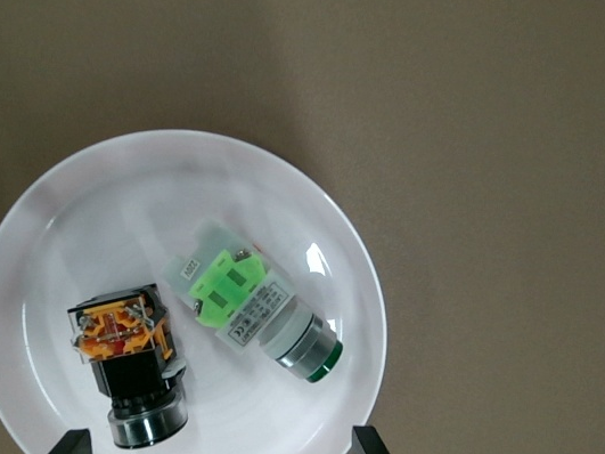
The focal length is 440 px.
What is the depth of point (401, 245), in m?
0.204
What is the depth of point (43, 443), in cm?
21.2
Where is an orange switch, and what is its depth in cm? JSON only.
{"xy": [128, 364], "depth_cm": 18.8}
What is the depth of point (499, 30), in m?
0.187
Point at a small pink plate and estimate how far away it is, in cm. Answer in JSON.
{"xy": [112, 204], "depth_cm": 20.1}
